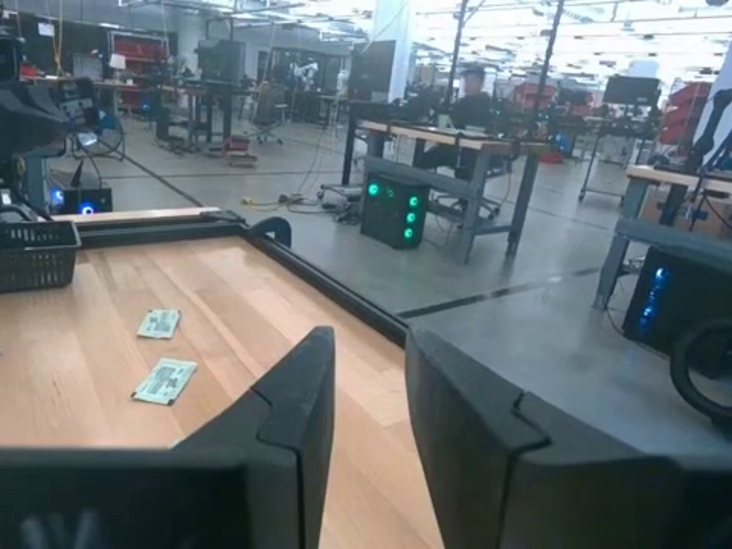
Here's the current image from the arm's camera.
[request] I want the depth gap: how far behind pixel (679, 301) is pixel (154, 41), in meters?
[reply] 1.48
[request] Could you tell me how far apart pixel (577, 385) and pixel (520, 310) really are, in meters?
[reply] 0.72
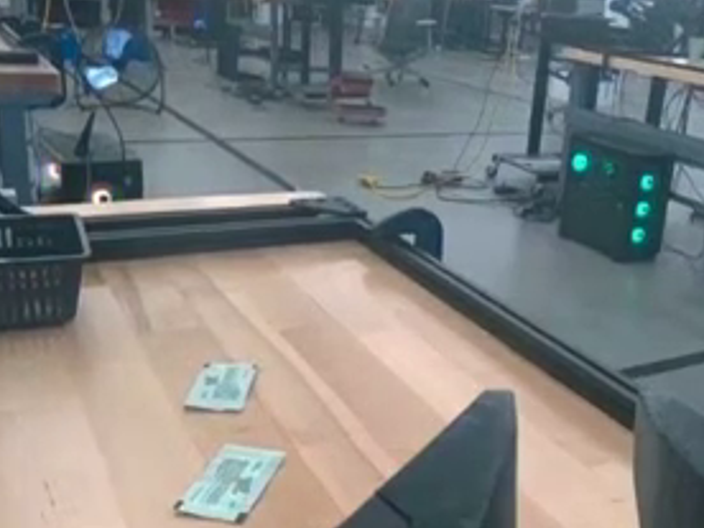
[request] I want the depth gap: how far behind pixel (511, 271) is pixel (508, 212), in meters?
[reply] 0.76
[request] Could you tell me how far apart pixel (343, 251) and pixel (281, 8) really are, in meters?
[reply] 4.01
